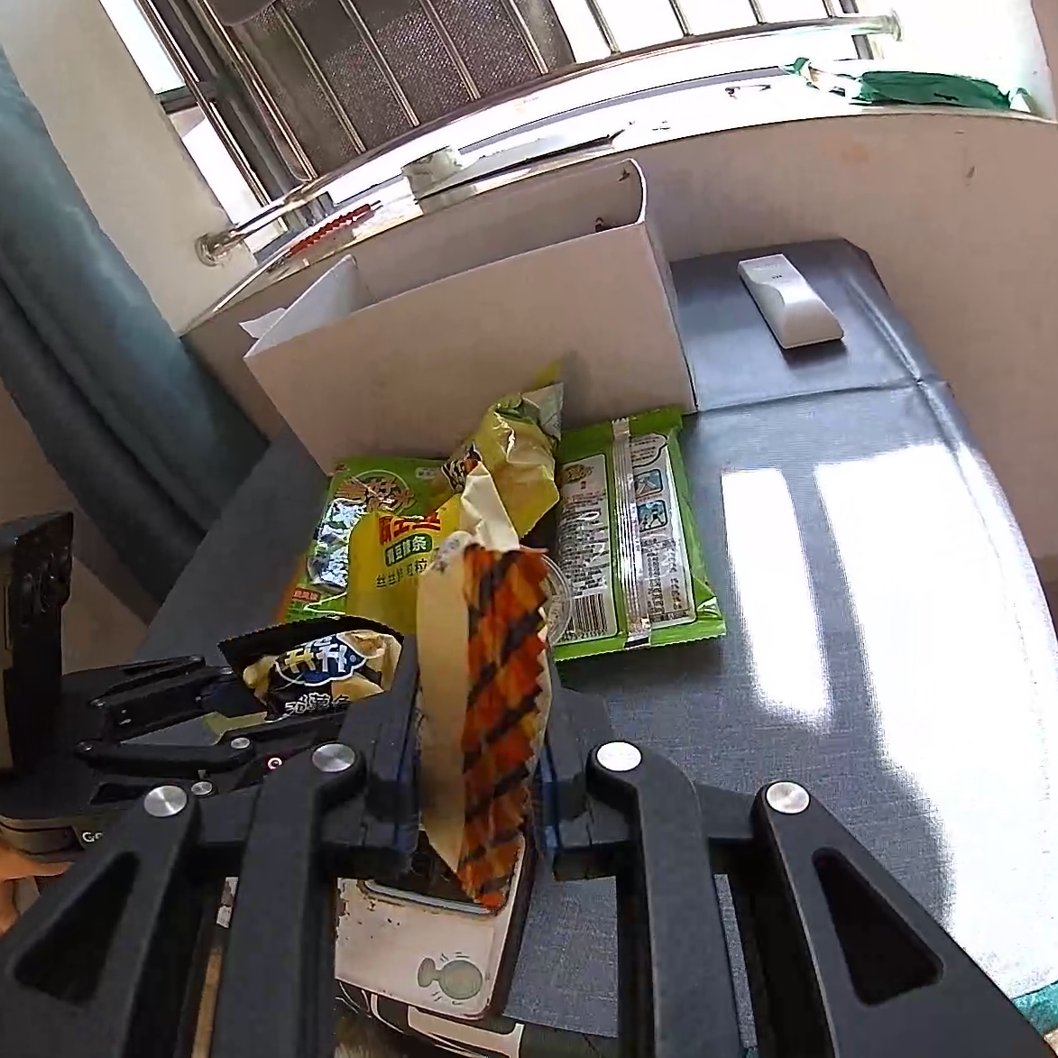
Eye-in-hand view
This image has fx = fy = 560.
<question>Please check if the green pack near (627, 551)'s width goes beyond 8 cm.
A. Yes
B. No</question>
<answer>B</answer>
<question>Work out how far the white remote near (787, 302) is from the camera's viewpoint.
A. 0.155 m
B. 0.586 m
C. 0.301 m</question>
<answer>C</answer>
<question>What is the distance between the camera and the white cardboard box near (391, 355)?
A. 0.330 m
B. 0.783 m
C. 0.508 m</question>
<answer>A</answer>
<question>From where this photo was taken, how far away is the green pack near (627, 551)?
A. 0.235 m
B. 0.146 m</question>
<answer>A</answer>
